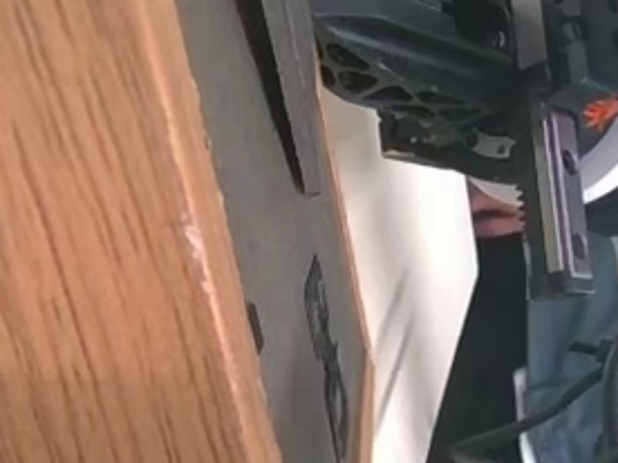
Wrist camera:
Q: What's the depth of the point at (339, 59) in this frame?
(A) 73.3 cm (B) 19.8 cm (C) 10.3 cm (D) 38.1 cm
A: (B)
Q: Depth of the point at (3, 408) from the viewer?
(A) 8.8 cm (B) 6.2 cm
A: (B)
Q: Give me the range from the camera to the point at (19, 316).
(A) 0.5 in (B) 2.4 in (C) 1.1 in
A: (B)
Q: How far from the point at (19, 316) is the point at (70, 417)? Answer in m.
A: 0.008 m
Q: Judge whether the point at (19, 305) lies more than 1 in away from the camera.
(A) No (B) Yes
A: (B)
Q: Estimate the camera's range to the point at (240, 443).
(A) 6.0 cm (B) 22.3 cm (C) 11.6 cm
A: (A)
